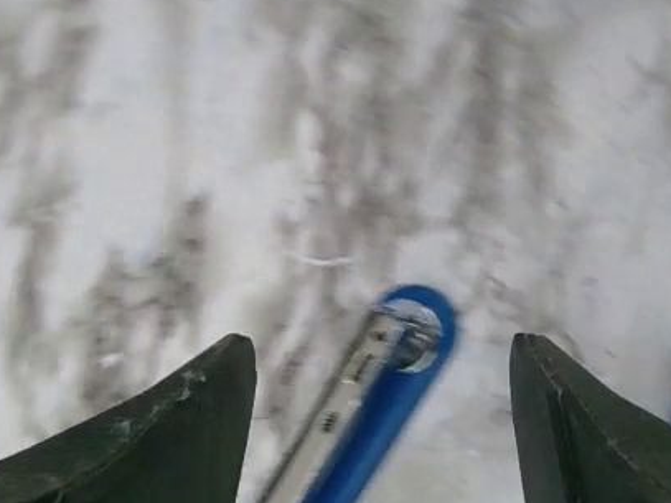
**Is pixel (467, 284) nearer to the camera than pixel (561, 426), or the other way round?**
pixel (561, 426)

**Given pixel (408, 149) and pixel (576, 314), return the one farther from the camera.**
pixel (408, 149)

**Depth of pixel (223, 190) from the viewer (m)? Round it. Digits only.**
0.34

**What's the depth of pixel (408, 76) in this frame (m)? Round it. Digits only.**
0.31

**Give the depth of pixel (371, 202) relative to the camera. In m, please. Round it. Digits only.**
0.31

